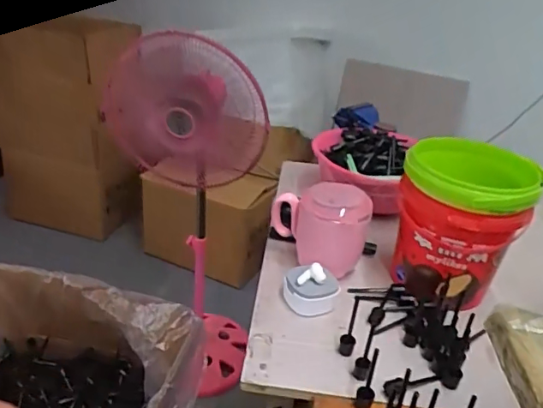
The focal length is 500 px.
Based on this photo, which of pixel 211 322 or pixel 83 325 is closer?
pixel 83 325

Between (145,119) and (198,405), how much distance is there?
2.365 ft

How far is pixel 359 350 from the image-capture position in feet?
1.580

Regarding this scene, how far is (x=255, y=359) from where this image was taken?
45.3 centimetres

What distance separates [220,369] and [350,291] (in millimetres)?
880

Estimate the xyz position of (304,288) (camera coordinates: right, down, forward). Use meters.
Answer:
(0.034, 0.086, 0.512)

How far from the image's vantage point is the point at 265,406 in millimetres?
1252

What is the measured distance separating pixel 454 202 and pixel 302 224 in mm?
167

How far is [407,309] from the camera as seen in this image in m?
0.528

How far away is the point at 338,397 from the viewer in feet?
1.405

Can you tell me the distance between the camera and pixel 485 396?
0.513 m

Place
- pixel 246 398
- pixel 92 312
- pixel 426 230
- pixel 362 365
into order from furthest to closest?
pixel 246 398
pixel 92 312
pixel 426 230
pixel 362 365

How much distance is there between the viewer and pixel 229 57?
2.969 ft

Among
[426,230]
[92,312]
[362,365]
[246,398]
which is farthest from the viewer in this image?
[246,398]

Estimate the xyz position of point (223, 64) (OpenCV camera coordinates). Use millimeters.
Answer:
(-90, -259, 937)

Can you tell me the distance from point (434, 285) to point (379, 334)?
79mm

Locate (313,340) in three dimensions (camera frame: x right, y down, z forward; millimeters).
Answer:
(41, 134, 492)

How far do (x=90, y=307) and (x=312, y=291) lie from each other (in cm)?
58.5

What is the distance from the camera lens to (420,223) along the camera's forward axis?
506mm

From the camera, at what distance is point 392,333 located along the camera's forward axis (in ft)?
1.651

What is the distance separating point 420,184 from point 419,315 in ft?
0.455

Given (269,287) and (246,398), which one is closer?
(269,287)
